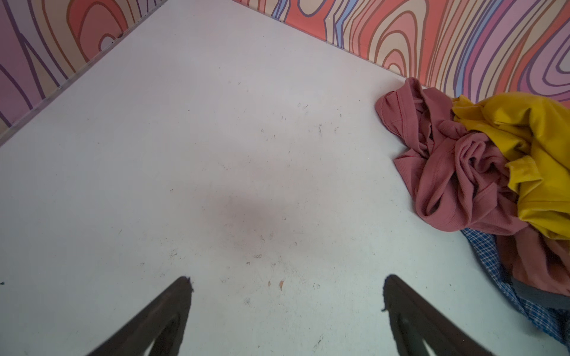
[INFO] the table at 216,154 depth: 0.244 metres.
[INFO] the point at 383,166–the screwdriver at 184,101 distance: Not in this picture.
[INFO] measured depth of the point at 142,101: 0.250 metres.
